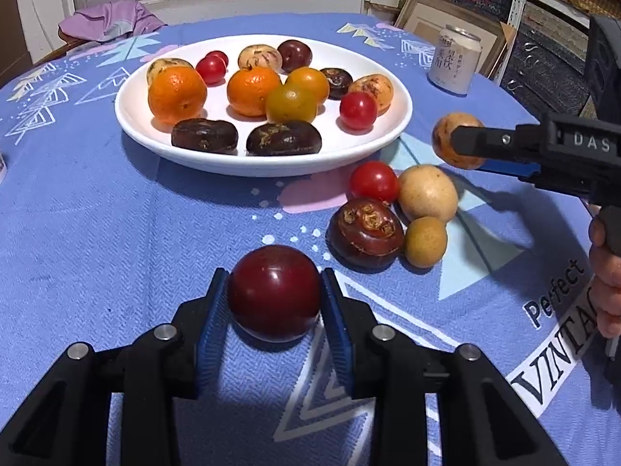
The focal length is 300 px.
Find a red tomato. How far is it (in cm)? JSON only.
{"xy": [374, 182], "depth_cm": 16.7}
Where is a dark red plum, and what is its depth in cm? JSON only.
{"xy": [273, 292], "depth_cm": 10.5}
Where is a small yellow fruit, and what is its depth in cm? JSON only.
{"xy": [425, 242], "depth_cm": 14.1}
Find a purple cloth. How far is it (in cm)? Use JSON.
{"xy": [110, 22], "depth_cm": 77.4}
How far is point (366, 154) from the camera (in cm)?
17.0
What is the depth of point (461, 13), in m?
0.91
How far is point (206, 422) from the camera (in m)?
0.10
